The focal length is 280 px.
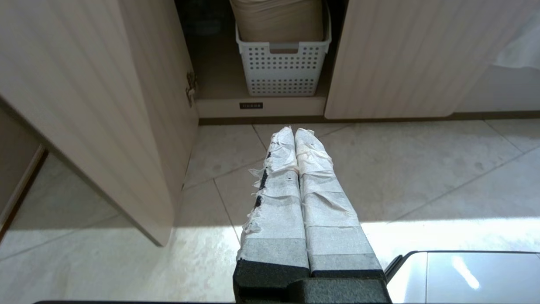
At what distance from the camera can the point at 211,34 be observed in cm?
114.2

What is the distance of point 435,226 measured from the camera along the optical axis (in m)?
0.746

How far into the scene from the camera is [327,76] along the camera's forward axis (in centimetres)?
88.4

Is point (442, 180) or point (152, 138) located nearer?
point (152, 138)

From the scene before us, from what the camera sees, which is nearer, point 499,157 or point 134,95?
point 134,95

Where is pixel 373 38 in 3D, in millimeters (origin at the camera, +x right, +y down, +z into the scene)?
(247, -271, 679)

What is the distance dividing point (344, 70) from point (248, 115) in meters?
0.326

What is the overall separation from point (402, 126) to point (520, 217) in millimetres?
402

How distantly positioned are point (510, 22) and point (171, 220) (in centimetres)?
93.4

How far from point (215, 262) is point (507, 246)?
744 millimetres

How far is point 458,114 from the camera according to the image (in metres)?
0.935

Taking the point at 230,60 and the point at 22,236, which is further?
the point at 230,60

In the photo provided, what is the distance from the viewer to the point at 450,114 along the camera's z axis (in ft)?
2.957

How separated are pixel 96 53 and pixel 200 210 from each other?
1.603ft

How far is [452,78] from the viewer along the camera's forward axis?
0.782 m

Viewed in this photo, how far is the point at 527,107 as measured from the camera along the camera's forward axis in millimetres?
906

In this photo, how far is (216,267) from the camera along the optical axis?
700 mm

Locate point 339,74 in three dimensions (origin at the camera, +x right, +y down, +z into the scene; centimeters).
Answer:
(18.6, -20.8, 76.2)

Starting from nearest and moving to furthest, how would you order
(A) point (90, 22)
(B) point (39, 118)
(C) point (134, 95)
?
(B) point (39, 118), (A) point (90, 22), (C) point (134, 95)

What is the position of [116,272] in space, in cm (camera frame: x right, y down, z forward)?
(-38.1, 29.8, 69.3)

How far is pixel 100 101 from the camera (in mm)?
421

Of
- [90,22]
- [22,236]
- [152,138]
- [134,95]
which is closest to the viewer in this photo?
[90,22]

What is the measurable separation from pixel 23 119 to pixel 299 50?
0.635 metres
